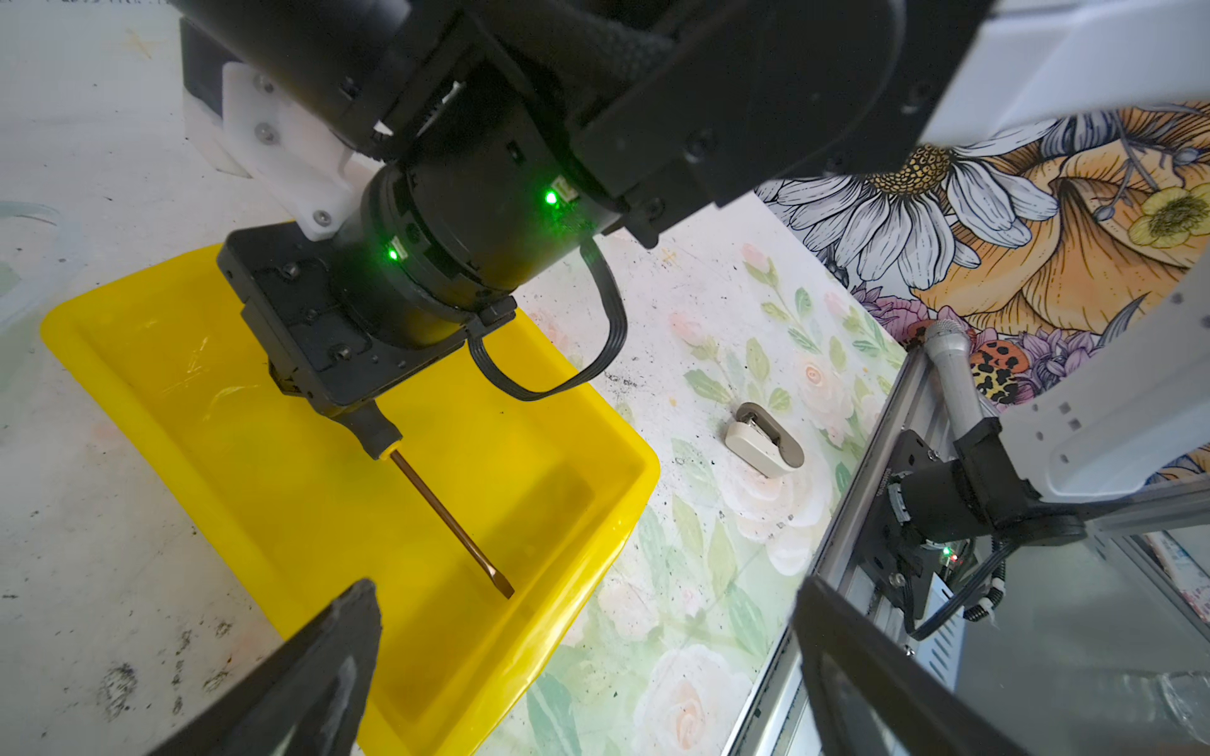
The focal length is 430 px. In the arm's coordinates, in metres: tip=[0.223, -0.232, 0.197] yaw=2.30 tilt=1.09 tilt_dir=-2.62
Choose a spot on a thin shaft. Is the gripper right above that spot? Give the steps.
Thin shaft: at (501, 584)
Where the gripper would land: (471, 647)
Offset right in the picture ~ 0.014 m
Offset up in the picture ~ 0.031 m
Picture right, in the arm's axes = (cos(yaw), sin(yaw)) = (cos(2.30), sin(2.30)) = (-0.666, 0.746)
Picture up, in the arm's axes = (-sin(yaw), cos(yaw)) = (-0.746, -0.666)
Move = offset right * picture right + offset up * picture up = 0.014 * (-0.666, 0.746) + 0.031 * (-0.746, -0.666) = (-0.032, -0.010) m
New position = tip + move = (0.223, -0.232) + (-0.032, -0.010) = (0.191, -0.242) m
Length of the move = sqrt((-0.032)**2 + (-0.010)**2) = 0.034 m
Lined up (within 0.02 m)? 0.034 >= 0.02, so no
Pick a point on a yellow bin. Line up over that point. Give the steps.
Yellow bin: at (544, 474)
Where the gripper would land: (471, 647)
Offset right in the picture ~ 0.036 m
Offset up in the picture ~ 0.098 m
Picture right, in the arm's axes = (cos(yaw), sin(yaw)) = (cos(2.30), sin(2.30)) = (-0.666, 0.746)
Picture up, in the arm's axes = (-sin(yaw), cos(yaw)) = (-0.746, -0.666)
Move = offset right * picture right + offset up * picture up = 0.036 * (-0.666, 0.746) + 0.098 * (-0.746, -0.666) = (-0.097, -0.038) m
New position = tip + move = (0.223, -0.232) + (-0.097, -0.038) = (0.126, -0.270) m
Length of the move = sqrt((-0.097)**2 + (-0.038)**2) = 0.104 m
Lined up before moving (within 0.02 m)? 0.104 >= 0.02, so no
